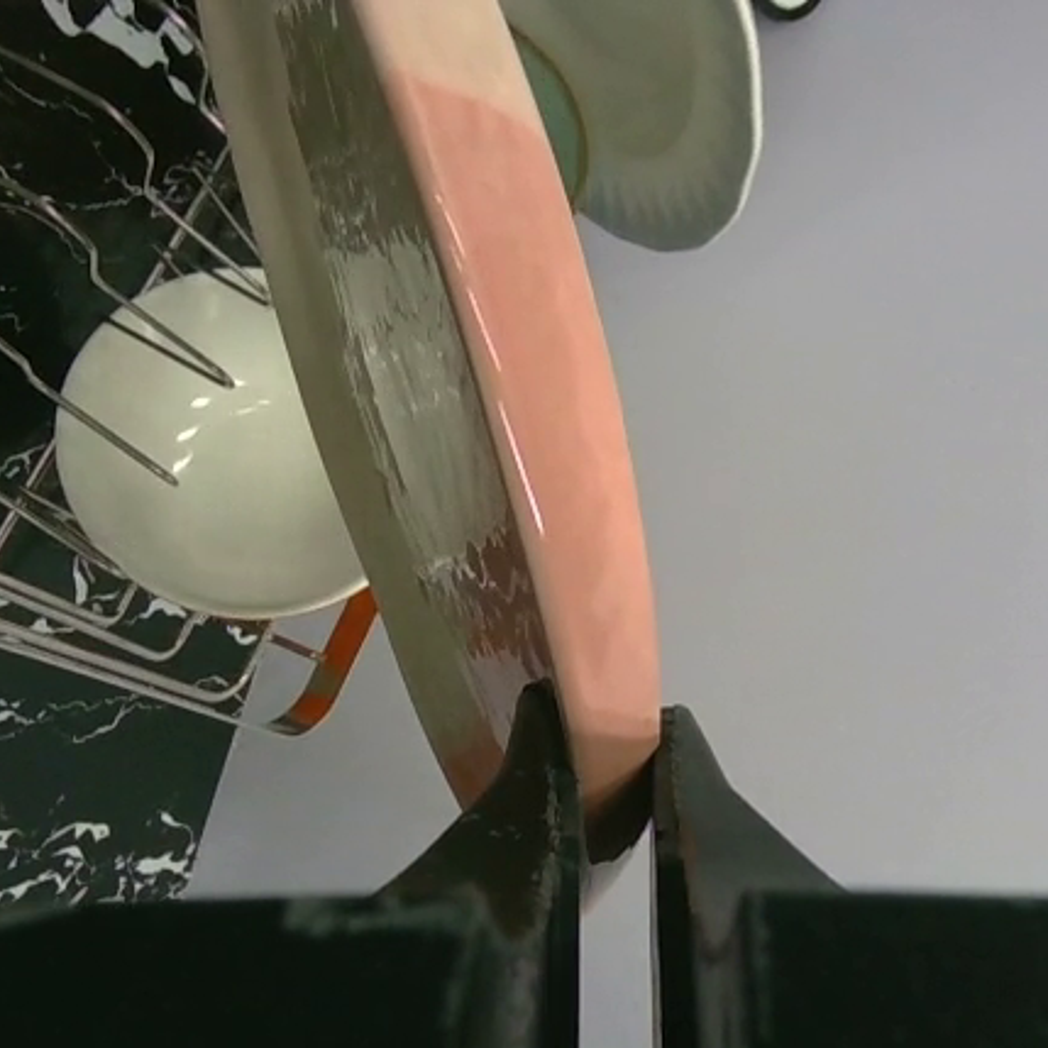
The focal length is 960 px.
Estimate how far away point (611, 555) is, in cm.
9.9
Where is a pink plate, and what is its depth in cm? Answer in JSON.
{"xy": [396, 172], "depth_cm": 8.5}
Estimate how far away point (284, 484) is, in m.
0.313
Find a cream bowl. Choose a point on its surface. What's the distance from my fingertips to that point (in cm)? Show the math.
Where the fingertips would meet: at (621, 721), depth ≈ 14.9 cm
Cream bowl: at (245, 538), depth ≈ 30.3 cm
Forward = object depth - fingertip depth = 30.3 - 14.9 = 15.4 cm
Right of the fingertips ≈ -12.1 cm
Down from the fingertips ≈ -3.8 cm
Straight-line distance = sqrt(forward^2 + right^2 + down^2) = sqrt(15.4^2 + (-12.1)^2 + (-3.8)^2) = 20.0 cm
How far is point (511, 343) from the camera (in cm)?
8.7
